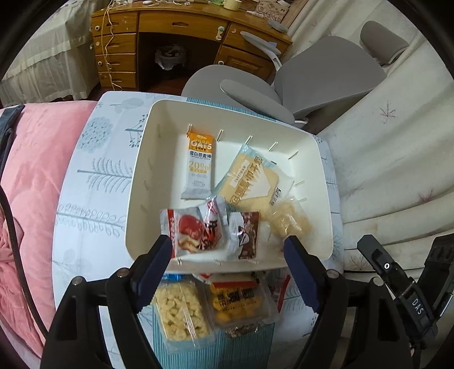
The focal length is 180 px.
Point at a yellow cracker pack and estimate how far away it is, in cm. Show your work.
Pixel: (250, 181)
Endpoints: (229, 168), (276, 201)
Span in the image = sqrt((276 - 229)^2 + (201 - 168)^2) = 57 px
Actual span ≈ 10.6 cm
Depth = focal length * actual span / span in the image = 180 * 10.6 / 57 = 33.5 cm
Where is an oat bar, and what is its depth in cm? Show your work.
Pixel: (199, 167)
Endpoints: (187, 165), (211, 168)
Span in the image = sqrt((211 - 187)^2 + (168 - 165)^2) = 24 px
Actual span ≈ 4.2 cm
Depth = focal length * actual span / span in the image = 180 * 4.2 / 24 = 31.5 cm
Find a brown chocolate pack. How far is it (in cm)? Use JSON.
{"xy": [245, 236], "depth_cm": 27.6}
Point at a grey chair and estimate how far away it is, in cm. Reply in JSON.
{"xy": [312, 79], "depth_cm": 49.6}
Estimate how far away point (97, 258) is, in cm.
21.4
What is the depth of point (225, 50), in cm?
74.0
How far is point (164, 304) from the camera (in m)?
0.177
